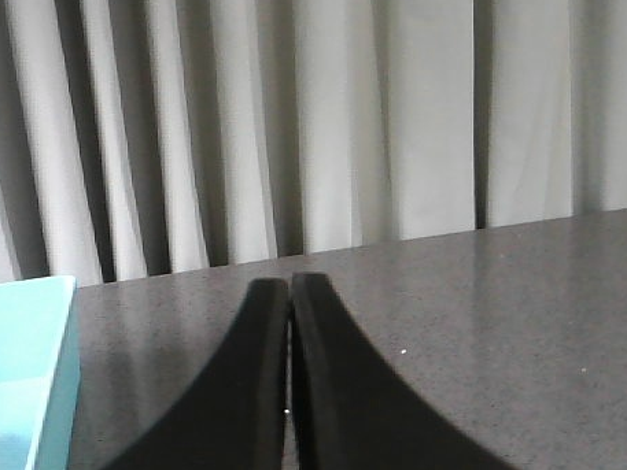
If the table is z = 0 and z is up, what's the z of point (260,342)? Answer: 31.8 cm
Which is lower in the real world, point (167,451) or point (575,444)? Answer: point (575,444)
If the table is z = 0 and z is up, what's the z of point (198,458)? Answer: 32.0 cm
